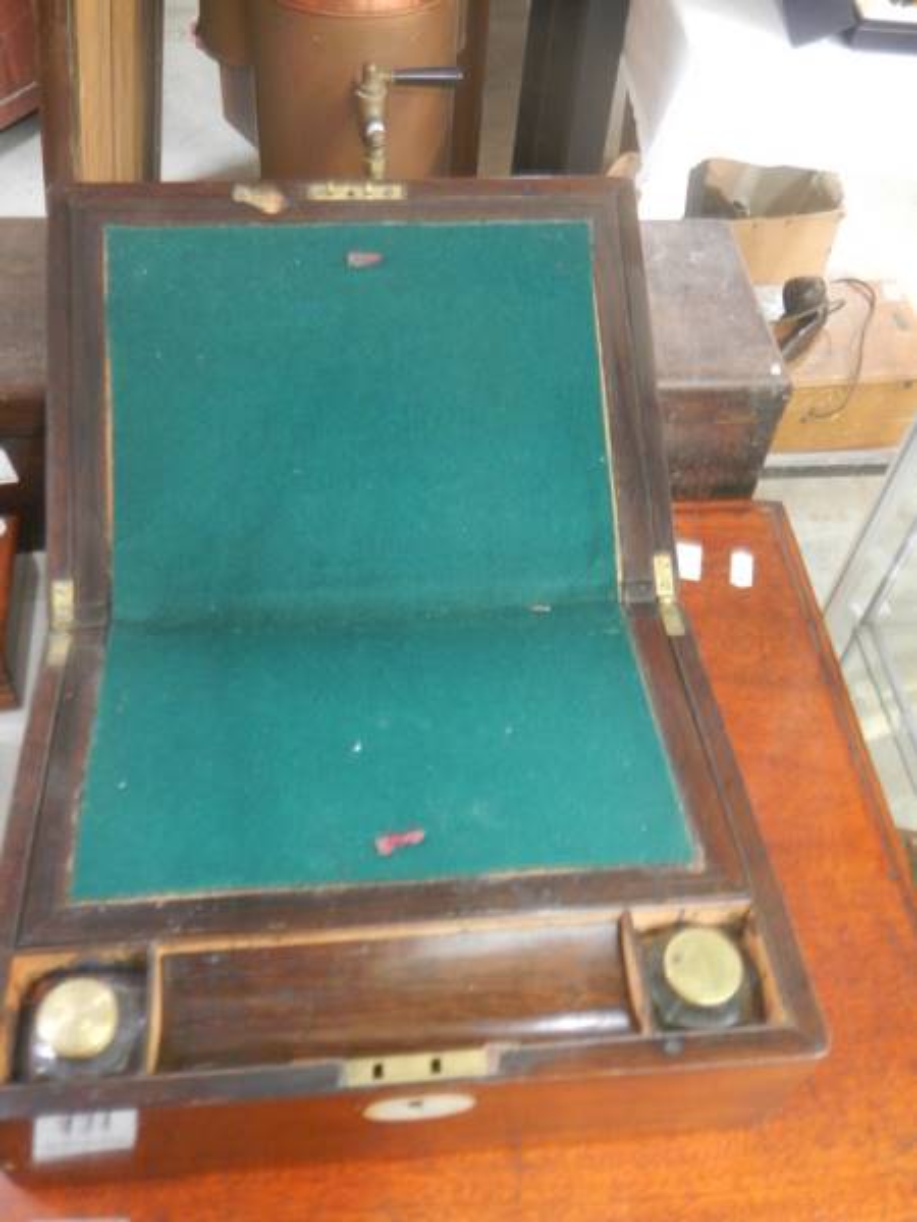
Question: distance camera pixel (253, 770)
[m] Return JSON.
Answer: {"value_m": 0.652}

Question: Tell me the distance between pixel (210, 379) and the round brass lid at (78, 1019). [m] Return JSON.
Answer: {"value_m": 0.276}

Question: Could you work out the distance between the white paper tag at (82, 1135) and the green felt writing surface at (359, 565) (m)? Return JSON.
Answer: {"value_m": 0.257}

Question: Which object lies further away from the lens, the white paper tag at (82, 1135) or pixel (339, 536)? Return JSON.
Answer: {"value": "pixel (339, 536)"}

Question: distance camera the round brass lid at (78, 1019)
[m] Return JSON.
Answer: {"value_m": 0.582}

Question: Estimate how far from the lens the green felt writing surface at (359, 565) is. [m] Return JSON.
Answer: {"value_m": 0.723}

